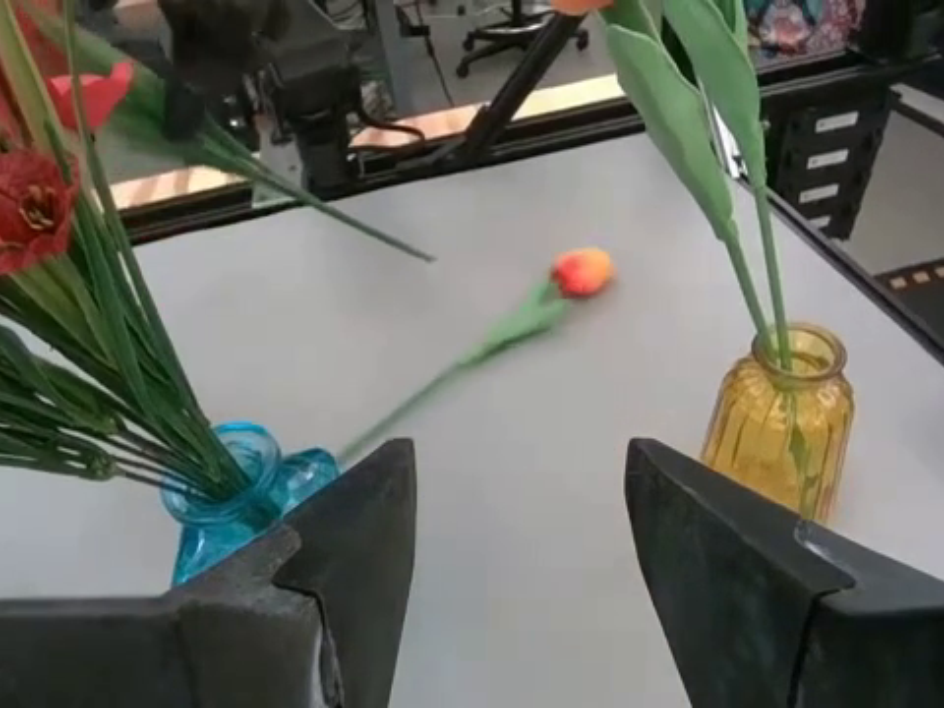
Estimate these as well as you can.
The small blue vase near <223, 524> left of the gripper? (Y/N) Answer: Y.
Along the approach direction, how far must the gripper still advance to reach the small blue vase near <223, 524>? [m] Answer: About 0.104 m.
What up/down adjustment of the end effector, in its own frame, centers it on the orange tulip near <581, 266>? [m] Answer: Down 0.045 m.
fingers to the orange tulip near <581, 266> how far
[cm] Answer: About 40.6 cm.
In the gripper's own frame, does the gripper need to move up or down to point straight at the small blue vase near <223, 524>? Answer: Down.
